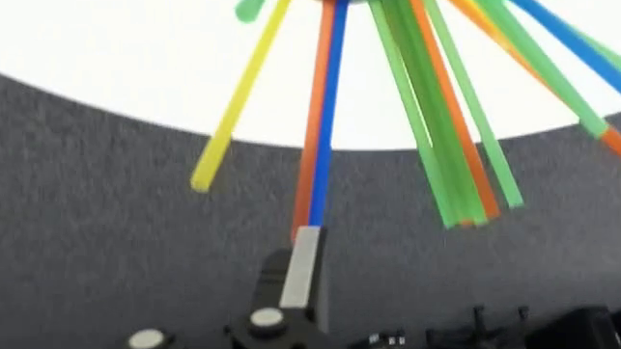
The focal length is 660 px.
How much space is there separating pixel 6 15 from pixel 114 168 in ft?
5.022

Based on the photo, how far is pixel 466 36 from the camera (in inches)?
23.28

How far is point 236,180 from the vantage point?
84.75 inches

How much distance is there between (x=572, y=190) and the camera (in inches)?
101.74

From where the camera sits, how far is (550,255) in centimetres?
309.9

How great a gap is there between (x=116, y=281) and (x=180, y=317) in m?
0.475

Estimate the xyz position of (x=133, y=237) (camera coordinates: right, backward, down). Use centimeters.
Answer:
(-60.0, -234.5, 21.7)

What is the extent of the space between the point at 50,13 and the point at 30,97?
4.228ft

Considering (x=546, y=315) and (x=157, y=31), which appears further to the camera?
(x=546, y=315)

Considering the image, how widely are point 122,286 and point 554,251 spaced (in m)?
1.934

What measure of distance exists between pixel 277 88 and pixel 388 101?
0.372ft

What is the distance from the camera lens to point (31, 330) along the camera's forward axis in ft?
9.220

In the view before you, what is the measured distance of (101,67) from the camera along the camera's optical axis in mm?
573

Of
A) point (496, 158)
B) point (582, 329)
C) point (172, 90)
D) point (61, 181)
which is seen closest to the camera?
point (496, 158)

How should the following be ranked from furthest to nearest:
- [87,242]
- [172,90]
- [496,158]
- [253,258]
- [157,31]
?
1. [253,258]
2. [87,242]
3. [172,90]
4. [157,31]
5. [496,158]

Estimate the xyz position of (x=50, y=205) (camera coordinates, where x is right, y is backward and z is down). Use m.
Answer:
(-0.786, -2.109, 0.095)

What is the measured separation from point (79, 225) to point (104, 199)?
162 mm

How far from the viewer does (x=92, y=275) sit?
2519mm

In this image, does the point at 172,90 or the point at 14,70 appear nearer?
the point at 14,70

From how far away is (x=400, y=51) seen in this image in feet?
1.206

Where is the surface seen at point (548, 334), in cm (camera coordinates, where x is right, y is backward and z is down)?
(147.6, -398.9, 99.4)

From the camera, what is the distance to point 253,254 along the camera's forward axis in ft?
8.476

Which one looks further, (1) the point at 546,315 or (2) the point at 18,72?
(1) the point at 546,315
